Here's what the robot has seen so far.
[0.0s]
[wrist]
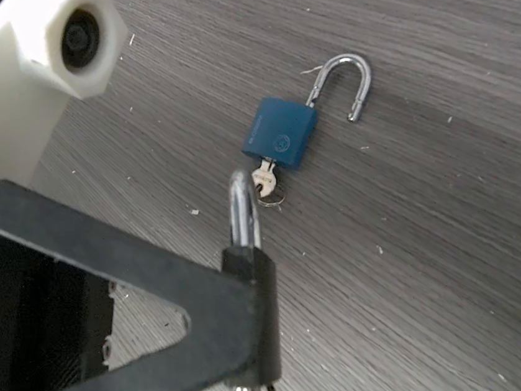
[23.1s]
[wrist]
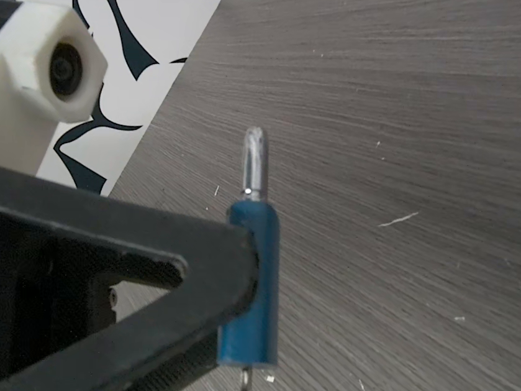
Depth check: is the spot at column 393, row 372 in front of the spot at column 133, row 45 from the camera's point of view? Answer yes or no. yes
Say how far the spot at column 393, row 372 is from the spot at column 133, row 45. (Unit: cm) Roughly 56.2 centimetres in a straight line.
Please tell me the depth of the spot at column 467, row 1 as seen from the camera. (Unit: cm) It's about 28.2 centimetres away.
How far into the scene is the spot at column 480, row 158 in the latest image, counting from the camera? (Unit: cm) It's about 22.8 centimetres away.
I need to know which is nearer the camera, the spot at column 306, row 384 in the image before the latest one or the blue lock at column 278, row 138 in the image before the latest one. That's the spot at column 306, row 384 in the image before the latest one.
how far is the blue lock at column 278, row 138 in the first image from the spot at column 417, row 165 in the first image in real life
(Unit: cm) Somewhere around 7.7 centimetres.
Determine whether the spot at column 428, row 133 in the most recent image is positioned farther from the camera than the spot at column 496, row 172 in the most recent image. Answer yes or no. yes
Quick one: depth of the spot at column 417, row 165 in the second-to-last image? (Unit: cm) 21.9 centimetres from the camera.
